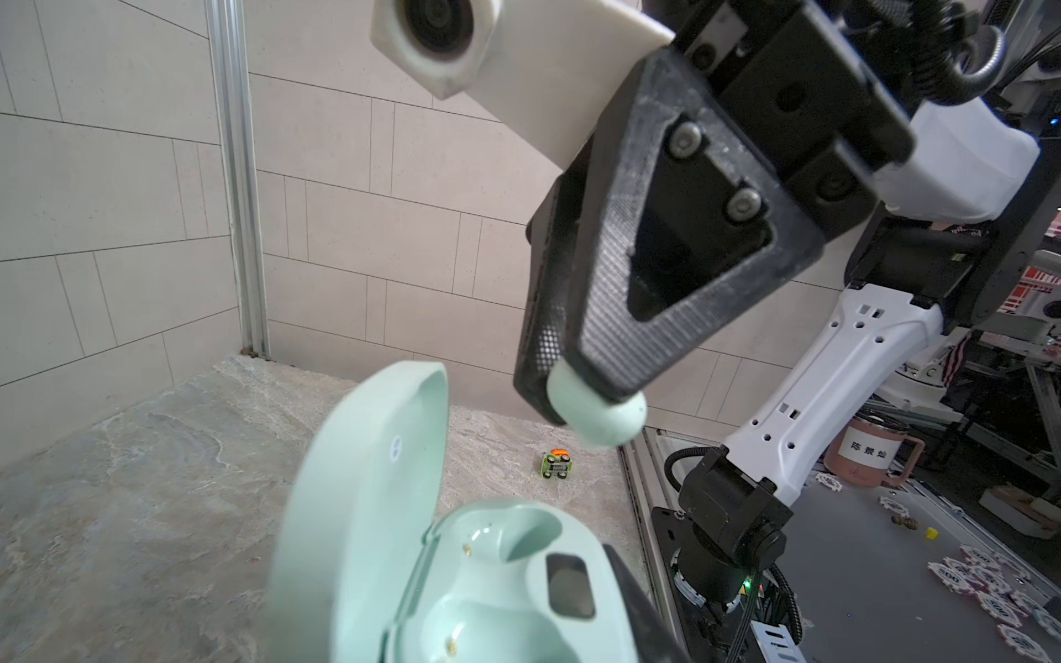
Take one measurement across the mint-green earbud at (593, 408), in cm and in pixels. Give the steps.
Physical size ≈ 2.2 cm
Opposite edges: (546, 389), (642, 429)
Size in the image = √((642 - 546)² + (429 - 389)²) = 104 px
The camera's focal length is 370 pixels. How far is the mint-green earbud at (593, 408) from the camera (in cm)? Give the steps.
Distance from the camera = focal length · physical size / size in the image = 370 · 2.2 / 104 = 7.8 cm
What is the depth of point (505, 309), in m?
0.670
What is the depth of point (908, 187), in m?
0.253
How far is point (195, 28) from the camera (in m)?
0.522
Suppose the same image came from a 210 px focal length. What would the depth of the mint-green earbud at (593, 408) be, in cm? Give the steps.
Distance from the camera = focal length · physical size / size in the image = 210 · 2.2 / 104 = 4.4 cm
